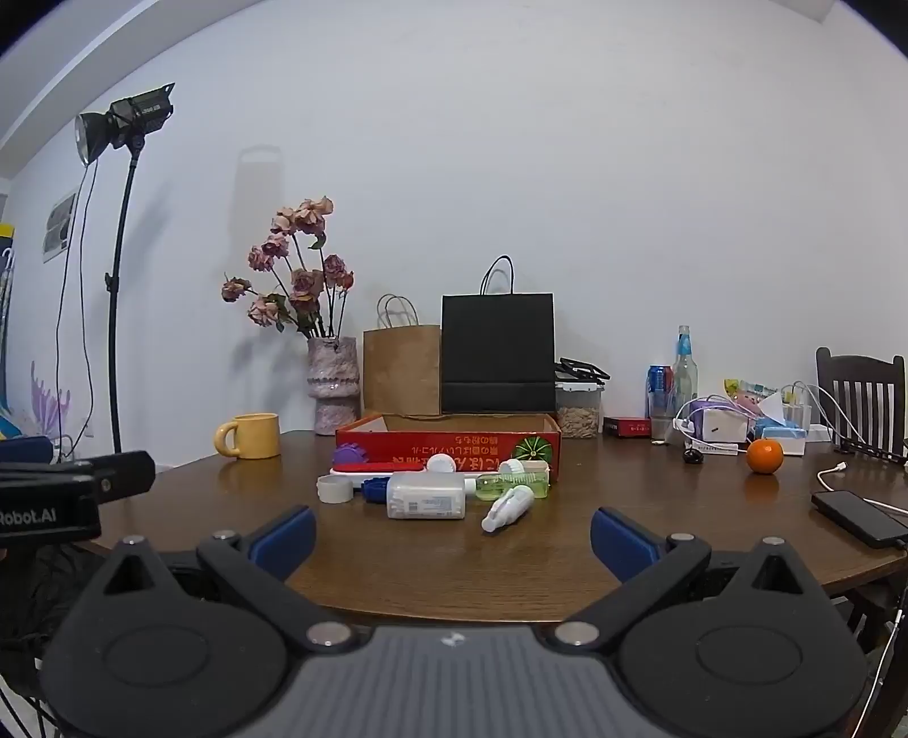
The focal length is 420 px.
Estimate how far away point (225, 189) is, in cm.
111.0
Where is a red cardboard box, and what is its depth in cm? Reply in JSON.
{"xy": [480, 441], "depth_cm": 59.0}
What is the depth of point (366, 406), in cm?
104.6
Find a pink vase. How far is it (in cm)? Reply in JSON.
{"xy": [332, 380], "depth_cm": 98.4}
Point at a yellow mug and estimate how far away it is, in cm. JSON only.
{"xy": [256, 431], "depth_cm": 73.3}
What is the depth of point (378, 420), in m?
0.804
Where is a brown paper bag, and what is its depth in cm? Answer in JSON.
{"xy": [398, 355], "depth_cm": 101.9}
